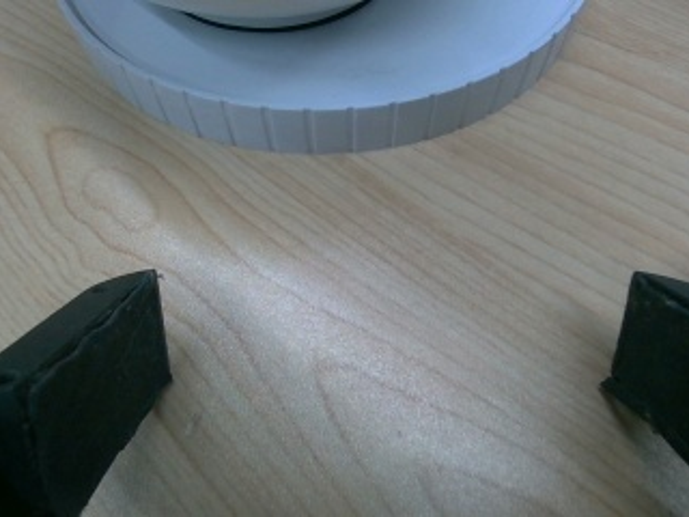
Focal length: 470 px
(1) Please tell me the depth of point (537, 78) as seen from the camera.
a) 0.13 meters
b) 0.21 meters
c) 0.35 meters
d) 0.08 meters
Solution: a
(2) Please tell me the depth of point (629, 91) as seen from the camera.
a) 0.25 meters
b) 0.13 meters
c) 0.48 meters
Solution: b
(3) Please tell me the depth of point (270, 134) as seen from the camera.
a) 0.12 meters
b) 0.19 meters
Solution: a
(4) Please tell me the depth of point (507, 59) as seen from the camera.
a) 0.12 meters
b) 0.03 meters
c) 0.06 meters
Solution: a
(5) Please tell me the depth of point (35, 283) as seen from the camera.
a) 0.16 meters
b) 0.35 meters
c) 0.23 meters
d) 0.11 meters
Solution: d
